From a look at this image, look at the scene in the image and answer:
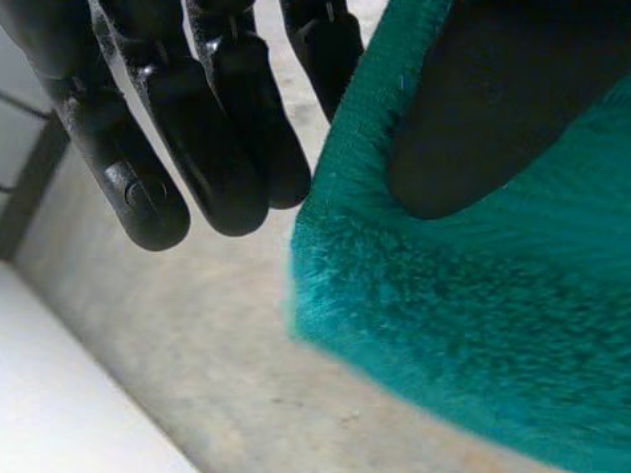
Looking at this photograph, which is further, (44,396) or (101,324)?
(101,324)

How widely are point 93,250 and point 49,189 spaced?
12.60 inches

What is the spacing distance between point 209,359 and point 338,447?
10.00 inches

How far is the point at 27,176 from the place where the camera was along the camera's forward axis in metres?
1.248

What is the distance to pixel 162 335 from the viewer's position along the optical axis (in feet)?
2.787

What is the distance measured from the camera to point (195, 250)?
86.9cm

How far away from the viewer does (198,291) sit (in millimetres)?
833

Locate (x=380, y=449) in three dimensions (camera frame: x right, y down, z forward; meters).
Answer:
(0.072, 0.237, 0.579)

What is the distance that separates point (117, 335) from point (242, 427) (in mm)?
347

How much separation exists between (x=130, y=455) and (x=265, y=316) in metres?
0.254

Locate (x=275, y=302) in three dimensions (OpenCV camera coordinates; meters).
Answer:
(-0.057, 0.093, 0.734)

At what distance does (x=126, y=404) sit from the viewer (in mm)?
815

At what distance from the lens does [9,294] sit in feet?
3.501

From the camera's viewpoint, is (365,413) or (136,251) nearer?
(365,413)

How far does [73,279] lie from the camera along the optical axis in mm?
1061

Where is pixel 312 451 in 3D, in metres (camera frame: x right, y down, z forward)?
(-0.003, 0.259, 0.626)

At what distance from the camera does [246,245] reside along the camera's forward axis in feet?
2.639

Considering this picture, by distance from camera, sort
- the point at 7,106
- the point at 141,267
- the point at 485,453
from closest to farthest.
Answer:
the point at 485,453 < the point at 141,267 < the point at 7,106

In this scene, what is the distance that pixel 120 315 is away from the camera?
0.931 m

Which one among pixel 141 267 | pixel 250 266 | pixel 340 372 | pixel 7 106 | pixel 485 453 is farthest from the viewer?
pixel 7 106

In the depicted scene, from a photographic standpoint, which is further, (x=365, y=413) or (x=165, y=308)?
(x=165, y=308)

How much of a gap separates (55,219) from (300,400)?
830mm

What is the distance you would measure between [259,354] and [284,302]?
0.262 ft
